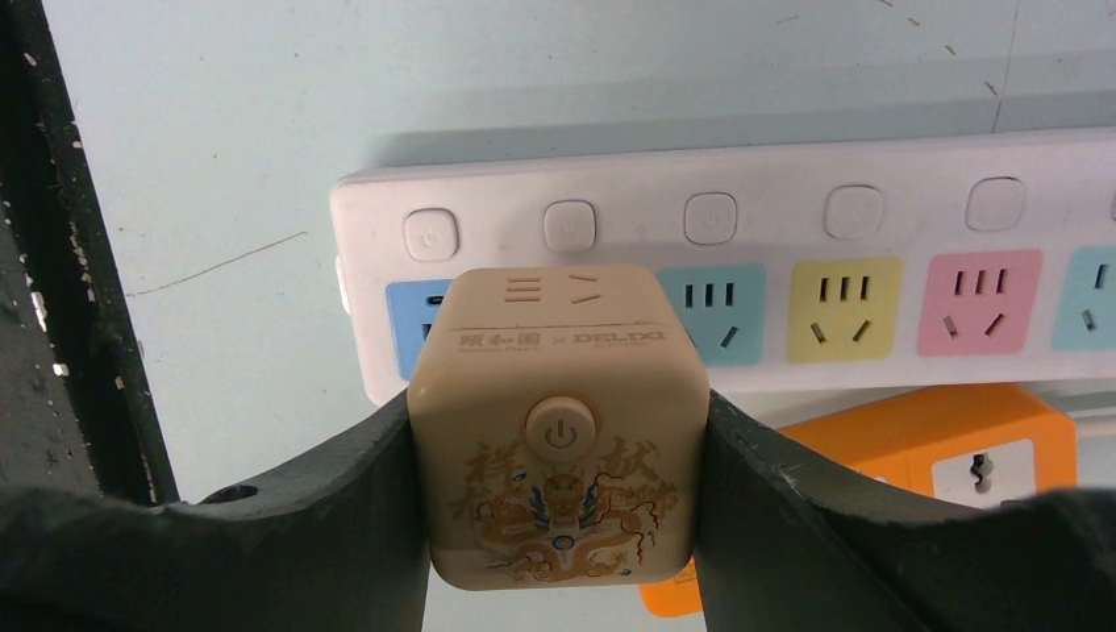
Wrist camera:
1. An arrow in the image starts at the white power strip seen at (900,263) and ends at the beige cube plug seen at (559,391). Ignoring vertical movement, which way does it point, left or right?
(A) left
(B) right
(A)
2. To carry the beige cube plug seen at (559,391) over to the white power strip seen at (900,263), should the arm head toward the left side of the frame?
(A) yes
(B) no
(B)
